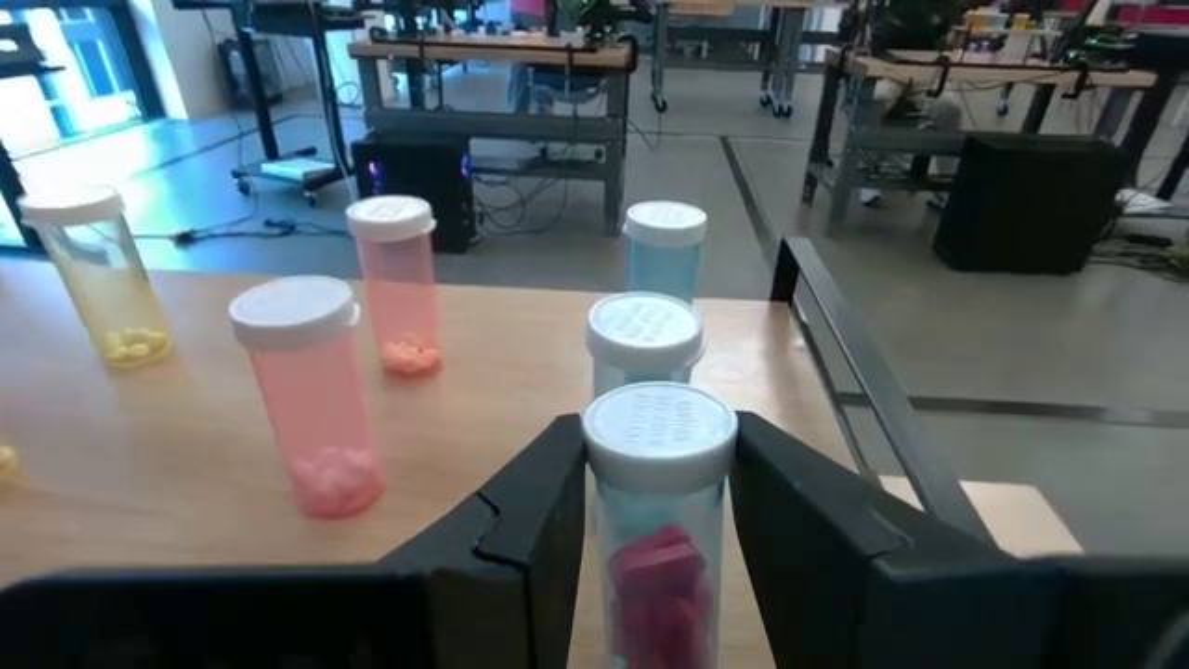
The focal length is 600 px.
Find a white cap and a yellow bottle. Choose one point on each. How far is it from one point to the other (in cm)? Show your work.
White cap: at (658, 426), depth ≈ 10.1 cm
Yellow bottle: at (80, 223), depth ≈ 19.3 cm
Gap across the image ≈ 18.6 cm
Depth gap = 19.3 − 10.1 = 9.2 cm
Total distance = √(gap across the image² + depth gap²) = √(18.6² + 9.2²) = 20.8 cm
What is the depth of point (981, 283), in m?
2.728
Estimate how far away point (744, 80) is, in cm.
592.7
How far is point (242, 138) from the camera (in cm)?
429.1
